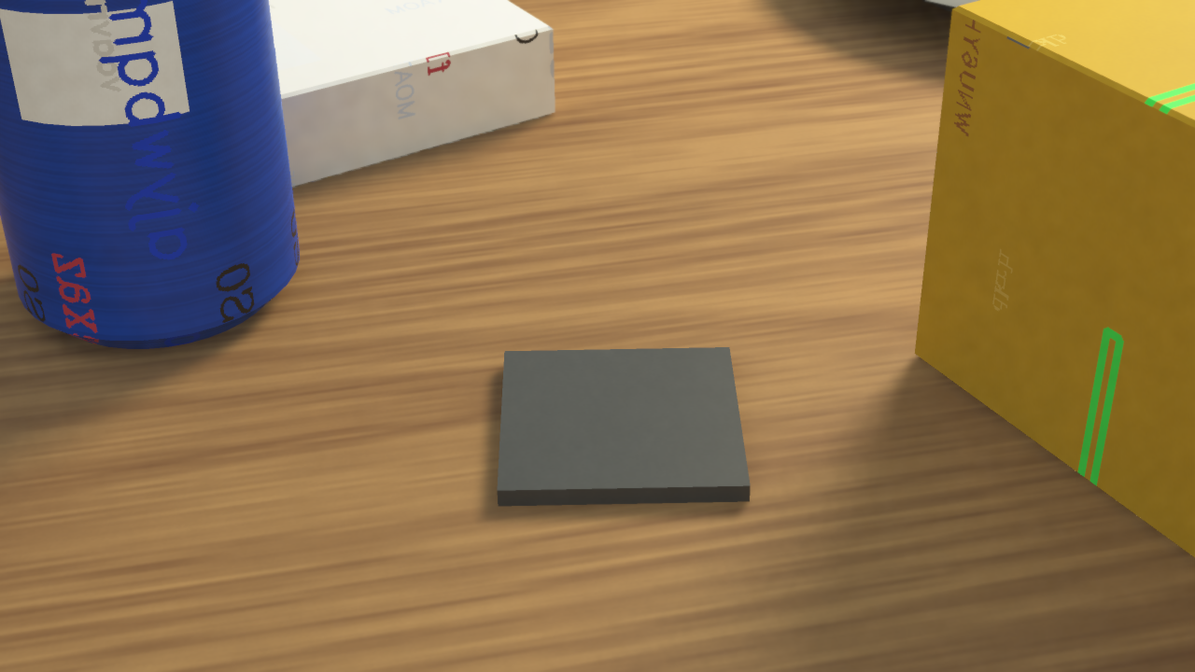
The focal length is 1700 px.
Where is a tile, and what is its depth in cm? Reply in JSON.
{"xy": [620, 427], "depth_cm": 33.4}
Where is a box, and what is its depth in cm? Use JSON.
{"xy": [403, 77], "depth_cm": 43.0}
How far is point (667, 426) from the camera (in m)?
0.335
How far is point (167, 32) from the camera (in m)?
0.326
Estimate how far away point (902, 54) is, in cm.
49.4
